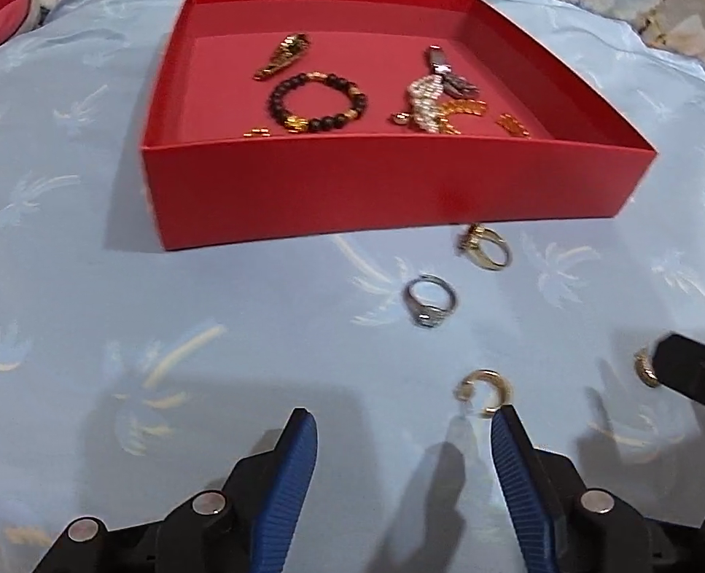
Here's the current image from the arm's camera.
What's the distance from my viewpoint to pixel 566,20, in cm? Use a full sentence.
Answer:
The range from the camera to pixel 566,20 is 38.5 cm.
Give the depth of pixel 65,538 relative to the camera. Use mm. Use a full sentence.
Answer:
In camera coordinates, pixel 65,538 has a depth of 63 mm.
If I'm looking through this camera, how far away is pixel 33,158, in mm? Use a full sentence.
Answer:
Pixel 33,158 has a depth from the camera of 199 mm.
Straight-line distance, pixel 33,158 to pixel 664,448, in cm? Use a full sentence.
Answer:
Measured in 3D, the distance from pixel 33,158 to pixel 664,448 is 33.9 cm.
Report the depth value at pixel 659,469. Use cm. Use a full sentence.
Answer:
The estimated depth of pixel 659,469 from the camera is 13.2 cm.
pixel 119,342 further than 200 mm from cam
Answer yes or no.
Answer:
No.
